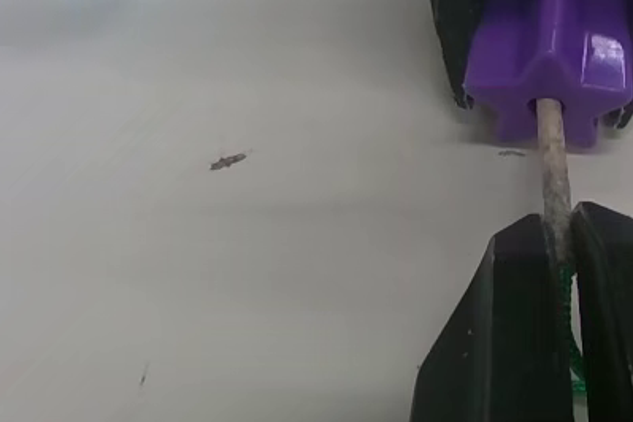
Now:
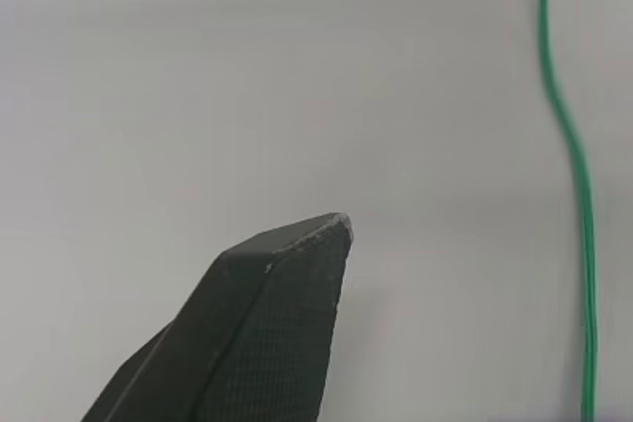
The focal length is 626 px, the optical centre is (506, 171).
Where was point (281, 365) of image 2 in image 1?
on the gripper
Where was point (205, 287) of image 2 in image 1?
on the gripper
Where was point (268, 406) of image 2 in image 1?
on the gripper
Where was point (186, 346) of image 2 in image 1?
on the gripper
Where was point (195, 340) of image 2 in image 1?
on the gripper
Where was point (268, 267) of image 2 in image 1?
on the gripper
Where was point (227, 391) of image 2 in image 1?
on the gripper
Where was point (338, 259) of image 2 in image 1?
on the gripper
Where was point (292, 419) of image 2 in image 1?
on the gripper
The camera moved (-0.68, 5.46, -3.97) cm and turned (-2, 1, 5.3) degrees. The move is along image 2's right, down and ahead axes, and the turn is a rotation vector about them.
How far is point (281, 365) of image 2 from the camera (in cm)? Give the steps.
In image 1: it moves with the camera, so can't triangulate
Depth by eye ≈ 7.2 cm
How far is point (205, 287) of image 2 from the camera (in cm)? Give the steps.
In image 1: it moves with the camera, so can't triangulate
Depth by eye ≈ 7.1 cm
